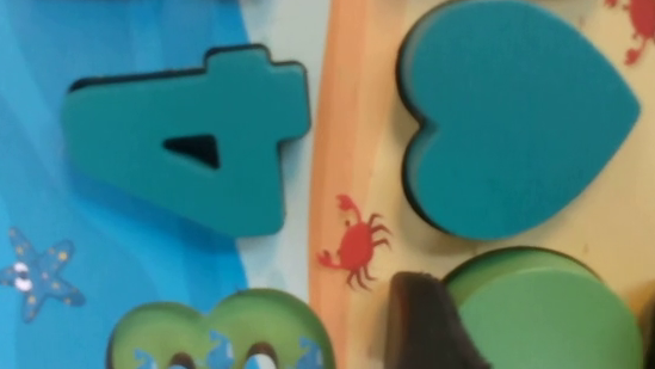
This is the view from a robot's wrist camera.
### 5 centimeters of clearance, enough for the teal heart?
Yep

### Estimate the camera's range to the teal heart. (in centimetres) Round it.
11

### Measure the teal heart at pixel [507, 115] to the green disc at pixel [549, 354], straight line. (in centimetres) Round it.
4

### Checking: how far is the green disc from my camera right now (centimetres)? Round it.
12

